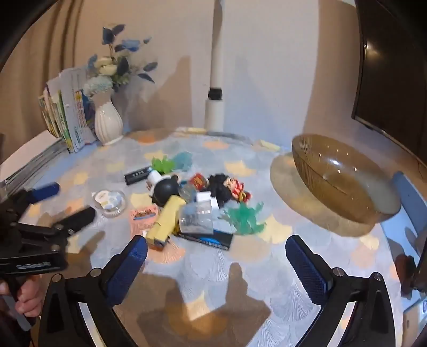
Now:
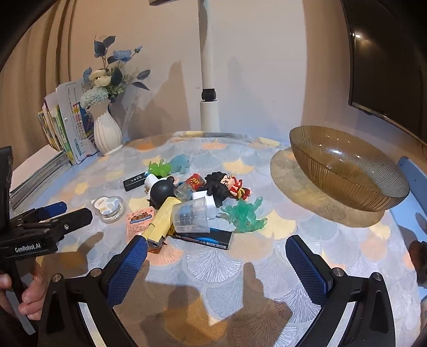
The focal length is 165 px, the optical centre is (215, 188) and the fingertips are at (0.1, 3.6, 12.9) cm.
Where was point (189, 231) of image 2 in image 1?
[193, 231]
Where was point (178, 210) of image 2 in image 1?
[184, 211]
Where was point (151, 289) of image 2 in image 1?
[154, 286]
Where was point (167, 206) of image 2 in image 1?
[172, 206]
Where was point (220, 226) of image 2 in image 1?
[222, 227]
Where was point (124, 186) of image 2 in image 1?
[125, 180]
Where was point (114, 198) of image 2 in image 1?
[115, 193]
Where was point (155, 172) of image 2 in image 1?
[159, 168]
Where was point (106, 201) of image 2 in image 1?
[107, 194]
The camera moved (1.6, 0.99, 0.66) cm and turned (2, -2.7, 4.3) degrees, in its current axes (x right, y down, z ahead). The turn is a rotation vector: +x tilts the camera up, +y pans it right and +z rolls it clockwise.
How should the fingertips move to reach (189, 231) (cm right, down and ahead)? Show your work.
Same point in image 1: (193, 231)
Lens distortion: small
With the camera's turn undone = (193, 231) rotated by (-2, 2.7, -4.3) degrees = (204, 238)
Parallax in x = 204 - 189 = 15 px
Pixels from centre = 204 - 215 = -11 px
Depth = (focal length · move right - pixels from centre · move ahead) / parallax = (165 · 1.6 - (-11) · 0.66) / 15 = (264 - (-7.26)) / 15 = 271.26 / 15 = 18.1 cm
Right of the camera = (x - centre x) · depth / focal length = (189 - 215) · 18.1 / 165 = -2.9 cm
Down from the camera = (y - centre y) · depth / focal length = (231 - 188) · 18.1 / 165 = 4.7 cm
Offset = (right, down, depth) - fingertips = (-2.9, 4.7, 18.1) - (0.1, 3.6, 12.9) = (-3.0, 1.1, 5.2) cm
Between the fingers? no
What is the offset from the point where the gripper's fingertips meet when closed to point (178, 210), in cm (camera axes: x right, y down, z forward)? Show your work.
Same point in image 1: (184, 211)
Lens distortion: small
With the camera's turn undone = (184, 211) rotated by (-2, 2.7, -4.3) degrees = (194, 219)
Parallax in x = 194 - 178 = 16 px
Pixels from centre = 194 - 215 = -21 px
Depth = (focal length · move right - pixels from centre · move ahead) / parallax = (165 · 1.6 - (-21) · 0.66) / 16 = (264 - (-13.86)) / 16 = 277.86 / 16 = 17.4 cm
Right of the camera = (x - centre x) · depth / focal length = (178 - 215) · 17.4 / 165 = -3.9 cm
Down from the camera = (y - centre y) · depth / focal length = (210 - 188) · 17.4 / 165 = 2.3 cm
Offset = (right, down, depth) - fingertips = (-3.9, 2.3, 17.4) - (0.1, 3.6, 12.9) = (-4.0, -1.3, 4.5) cm
Between the fingers? no
